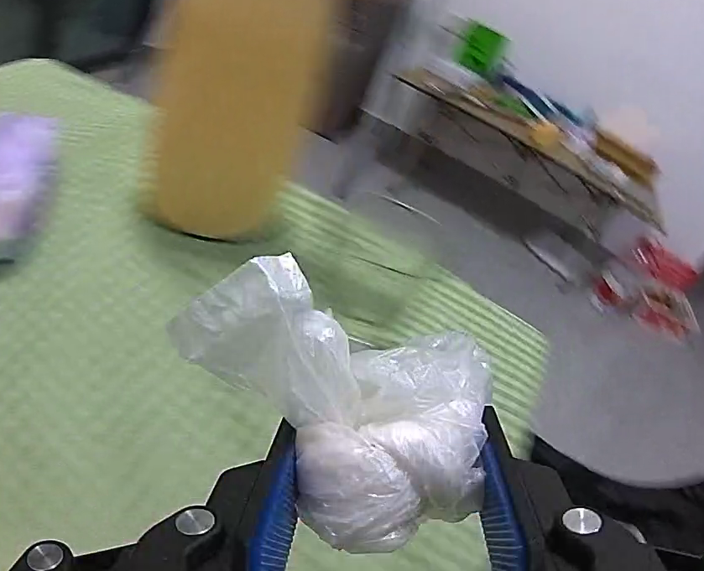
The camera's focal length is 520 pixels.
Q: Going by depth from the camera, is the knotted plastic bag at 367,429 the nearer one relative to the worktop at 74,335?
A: yes
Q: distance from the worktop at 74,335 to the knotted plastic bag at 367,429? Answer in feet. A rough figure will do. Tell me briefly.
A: About 1 ft apart.
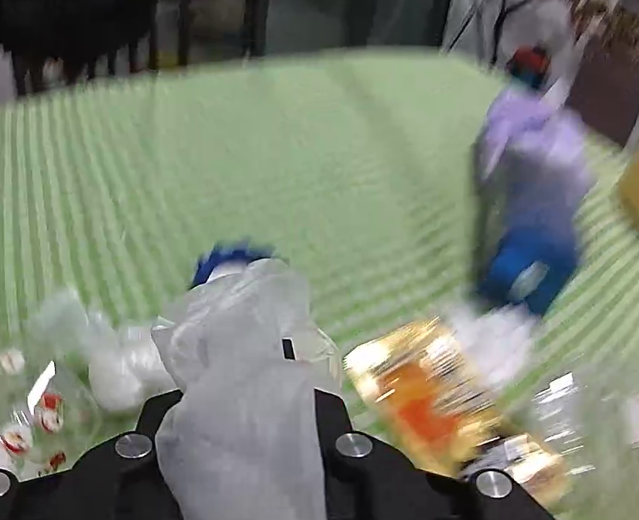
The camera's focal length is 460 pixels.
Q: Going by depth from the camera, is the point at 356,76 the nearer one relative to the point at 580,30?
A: yes
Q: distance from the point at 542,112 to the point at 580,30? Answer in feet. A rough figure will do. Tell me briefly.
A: About 6 ft apart.
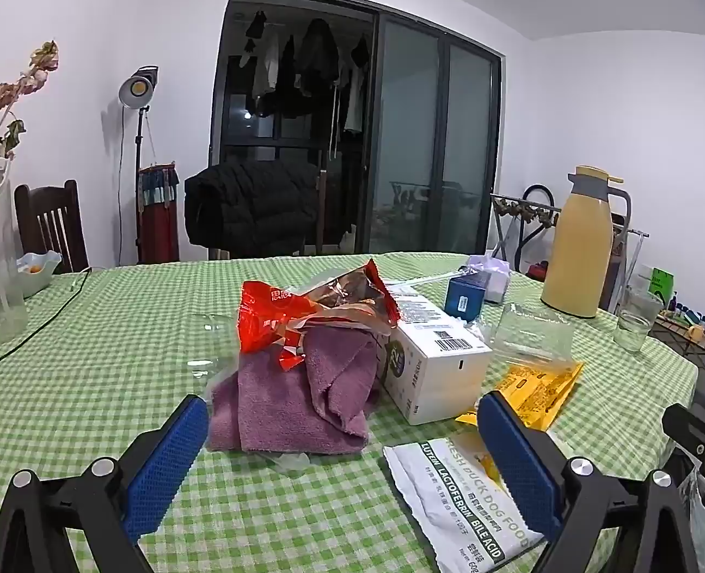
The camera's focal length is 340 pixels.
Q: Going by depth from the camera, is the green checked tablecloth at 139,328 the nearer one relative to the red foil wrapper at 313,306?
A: no
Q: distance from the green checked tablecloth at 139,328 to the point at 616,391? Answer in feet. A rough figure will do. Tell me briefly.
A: About 2 ft apart.
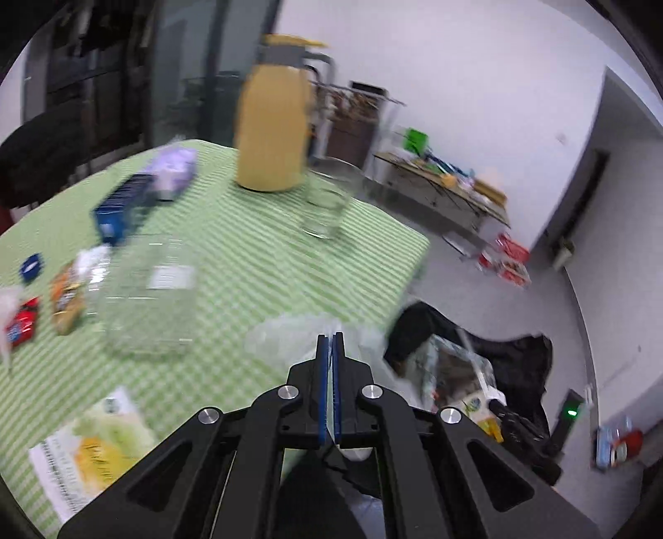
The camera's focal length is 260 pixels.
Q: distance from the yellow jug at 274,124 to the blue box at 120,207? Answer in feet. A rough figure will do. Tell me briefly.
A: About 1 ft apart.
